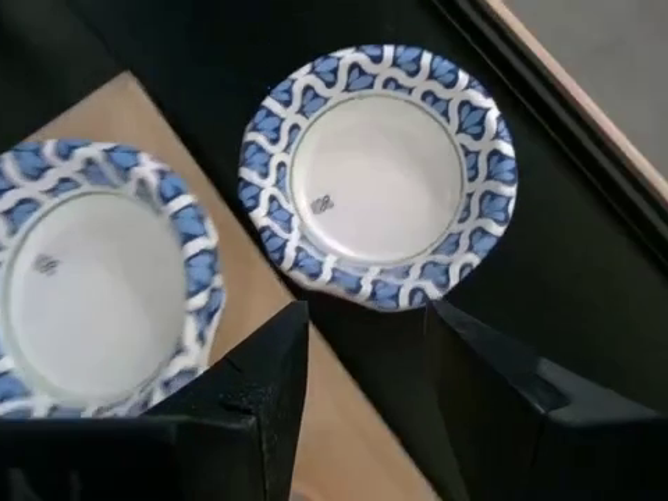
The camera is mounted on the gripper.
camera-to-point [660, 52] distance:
122.8 cm
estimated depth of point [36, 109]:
34.5 cm
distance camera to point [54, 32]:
35.8 cm
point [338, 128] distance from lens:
34.6 cm
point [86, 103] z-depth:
31.9 cm
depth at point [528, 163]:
34.0 cm
